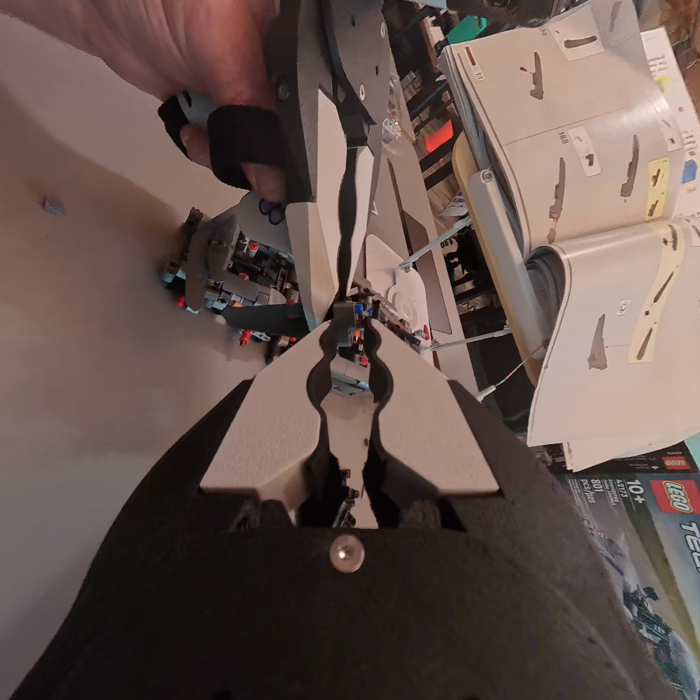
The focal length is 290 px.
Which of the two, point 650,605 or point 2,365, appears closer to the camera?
point 2,365

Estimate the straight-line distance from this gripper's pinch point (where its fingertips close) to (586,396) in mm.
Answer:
311

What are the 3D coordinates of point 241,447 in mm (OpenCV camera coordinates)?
(-27, 24, 72)

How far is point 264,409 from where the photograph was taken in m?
0.083

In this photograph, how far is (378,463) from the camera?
7.4cm

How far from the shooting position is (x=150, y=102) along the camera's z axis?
245 mm

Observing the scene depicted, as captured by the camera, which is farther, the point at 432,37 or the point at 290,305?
the point at 432,37

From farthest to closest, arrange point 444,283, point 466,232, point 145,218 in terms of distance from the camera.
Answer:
point 466,232, point 444,283, point 145,218

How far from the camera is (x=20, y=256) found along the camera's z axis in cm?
16.1

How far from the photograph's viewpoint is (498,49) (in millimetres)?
321

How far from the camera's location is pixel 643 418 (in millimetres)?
335

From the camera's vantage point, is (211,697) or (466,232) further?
(466,232)

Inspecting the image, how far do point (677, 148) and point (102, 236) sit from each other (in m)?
0.535

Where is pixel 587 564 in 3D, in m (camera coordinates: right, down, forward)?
(0.042, 0.038, 0.052)

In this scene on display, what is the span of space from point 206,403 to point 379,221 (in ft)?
1.355

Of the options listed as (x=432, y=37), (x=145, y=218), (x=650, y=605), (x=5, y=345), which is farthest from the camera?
(x=432, y=37)

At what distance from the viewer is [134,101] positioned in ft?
0.770

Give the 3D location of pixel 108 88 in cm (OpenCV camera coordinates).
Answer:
(-18.3, -19.9, 22.3)

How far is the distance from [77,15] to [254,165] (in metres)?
0.101

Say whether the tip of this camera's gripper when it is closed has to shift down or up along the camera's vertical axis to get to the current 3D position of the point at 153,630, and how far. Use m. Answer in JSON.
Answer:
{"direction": "down", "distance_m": 0.054}

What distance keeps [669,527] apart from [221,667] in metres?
0.556

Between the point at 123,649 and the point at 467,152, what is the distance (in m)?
0.427

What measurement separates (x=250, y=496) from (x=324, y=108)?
0.465 ft

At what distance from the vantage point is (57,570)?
0.140 meters

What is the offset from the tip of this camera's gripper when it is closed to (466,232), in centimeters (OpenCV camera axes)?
(74.1, -72.9, 171.2)

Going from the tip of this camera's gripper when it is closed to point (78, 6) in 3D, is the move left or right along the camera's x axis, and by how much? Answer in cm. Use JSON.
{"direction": "left", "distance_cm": 11.7}

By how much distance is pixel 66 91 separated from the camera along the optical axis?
200 millimetres
